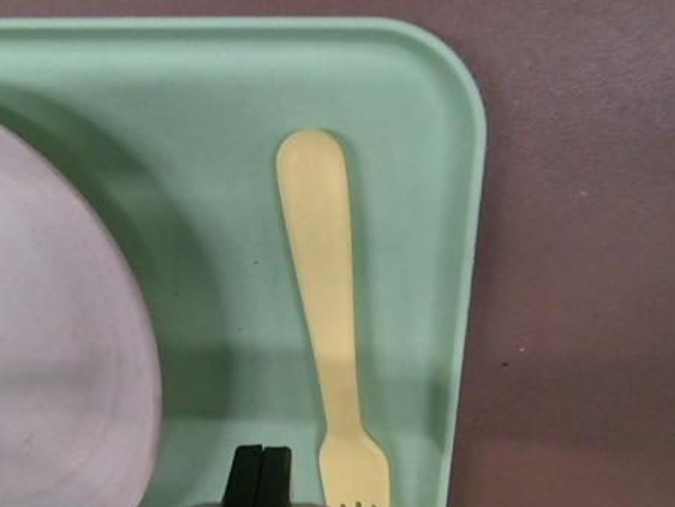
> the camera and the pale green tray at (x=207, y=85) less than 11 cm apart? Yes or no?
No
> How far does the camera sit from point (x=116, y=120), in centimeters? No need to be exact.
19 cm
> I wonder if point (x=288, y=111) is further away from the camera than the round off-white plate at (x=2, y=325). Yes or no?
No
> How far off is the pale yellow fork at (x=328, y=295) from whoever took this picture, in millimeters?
193 mm
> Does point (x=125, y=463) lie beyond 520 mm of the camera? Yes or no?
No
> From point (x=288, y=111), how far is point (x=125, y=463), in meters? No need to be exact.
0.15 m
